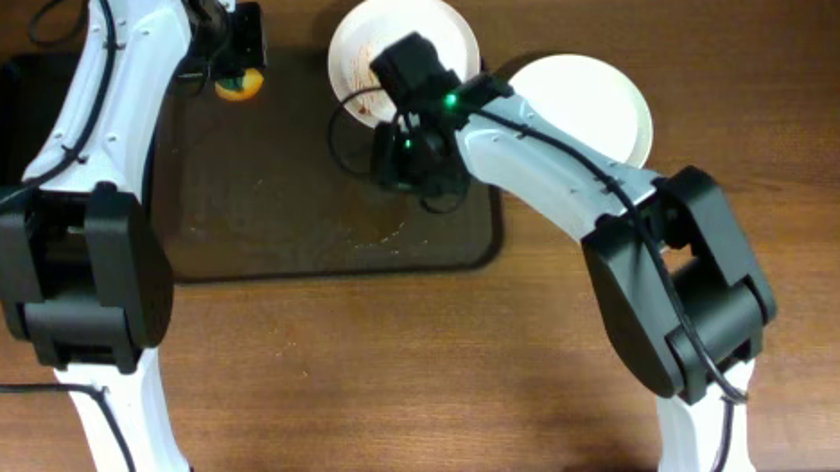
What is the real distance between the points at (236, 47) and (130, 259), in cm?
34.3
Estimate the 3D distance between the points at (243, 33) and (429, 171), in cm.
22.5
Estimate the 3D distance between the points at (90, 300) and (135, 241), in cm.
5.8
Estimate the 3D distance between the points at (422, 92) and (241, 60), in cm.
18.5
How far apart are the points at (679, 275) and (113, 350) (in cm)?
37.4
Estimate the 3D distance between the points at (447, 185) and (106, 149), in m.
0.412
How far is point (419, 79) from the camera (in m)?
0.736
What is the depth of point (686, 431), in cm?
59.7
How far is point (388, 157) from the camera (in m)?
0.841
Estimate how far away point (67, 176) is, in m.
0.503
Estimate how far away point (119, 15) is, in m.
0.582
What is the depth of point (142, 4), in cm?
58.8
